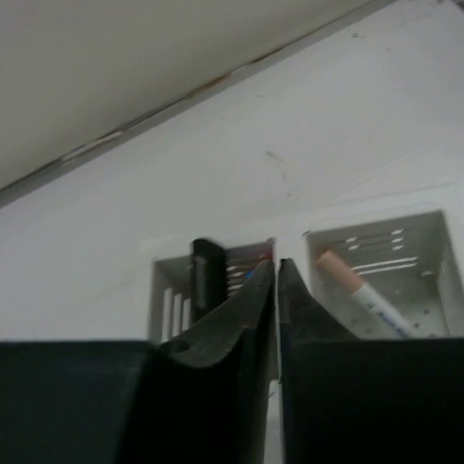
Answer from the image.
**Question:** Is the pale cap near (341, 271) right of the gripper or left of it? Reply in plain English.
**Answer:** I'd say right.

